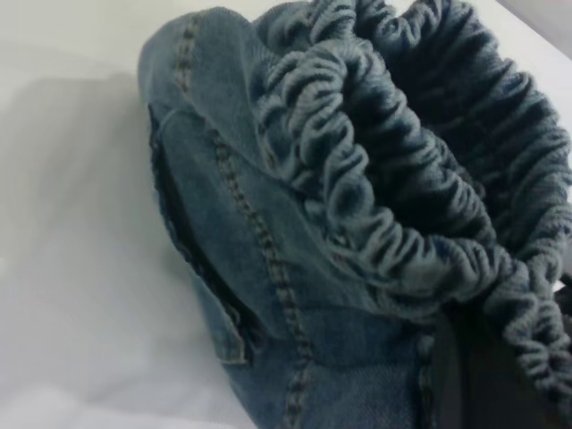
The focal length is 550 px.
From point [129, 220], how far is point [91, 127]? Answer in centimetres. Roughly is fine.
about 6 centimetres
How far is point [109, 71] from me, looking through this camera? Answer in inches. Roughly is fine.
about 13 inches
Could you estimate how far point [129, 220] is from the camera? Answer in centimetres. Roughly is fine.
about 33 centimetres
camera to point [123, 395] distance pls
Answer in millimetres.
about 320 millimetres
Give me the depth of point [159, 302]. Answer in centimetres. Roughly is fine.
about 34 centimetres
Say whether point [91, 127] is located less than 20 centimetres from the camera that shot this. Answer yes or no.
no
